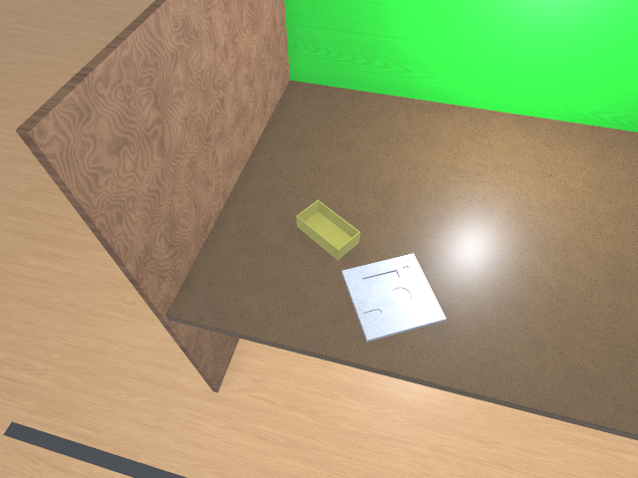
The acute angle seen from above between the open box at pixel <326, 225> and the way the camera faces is 44 degrees.
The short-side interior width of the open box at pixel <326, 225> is 79 mm.
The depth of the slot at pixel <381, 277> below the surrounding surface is 8 mm.
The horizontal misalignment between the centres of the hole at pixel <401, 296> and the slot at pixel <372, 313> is 92 mm.
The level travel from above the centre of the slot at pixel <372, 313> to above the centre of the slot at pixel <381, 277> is 108 mm.
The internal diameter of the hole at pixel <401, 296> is 51 mm.
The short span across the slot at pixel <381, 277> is 22 mm.
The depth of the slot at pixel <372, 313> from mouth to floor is 5 mm.
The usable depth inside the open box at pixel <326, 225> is 46 mm.
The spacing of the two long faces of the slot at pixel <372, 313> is 19 mm.
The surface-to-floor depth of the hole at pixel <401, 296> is 4 mm.
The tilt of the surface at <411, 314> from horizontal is 0 degrees.
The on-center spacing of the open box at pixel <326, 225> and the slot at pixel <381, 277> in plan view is 203 mm.
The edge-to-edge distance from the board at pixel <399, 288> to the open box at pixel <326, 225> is 40 mm.
